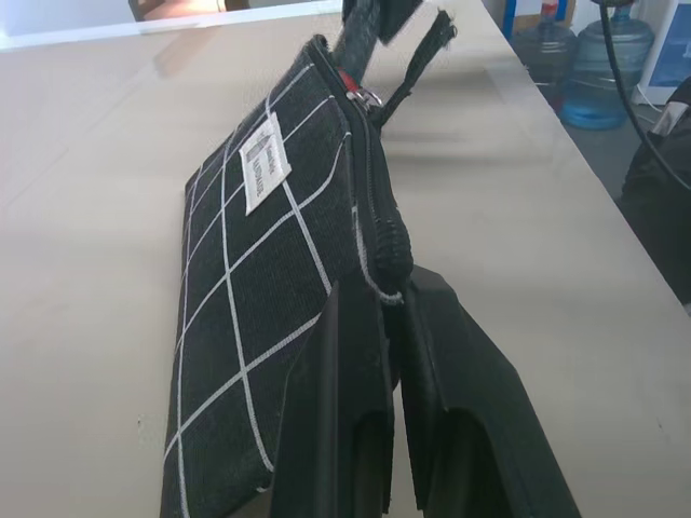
How far back from the lens is pixel (244, 343) in m? Just the number.

0.141

Tell me the distance between pixel (463, 313) and pixel (550, 166). Report lengths in m. Just the number.

0.264

which one closer to camera, pixel (276, 346) or pixel (261, 190)?

pixel (276, 346)

Need to know the nearer one: pixel (493, 158) or pixel (463, 313).

pixel (463, 313)

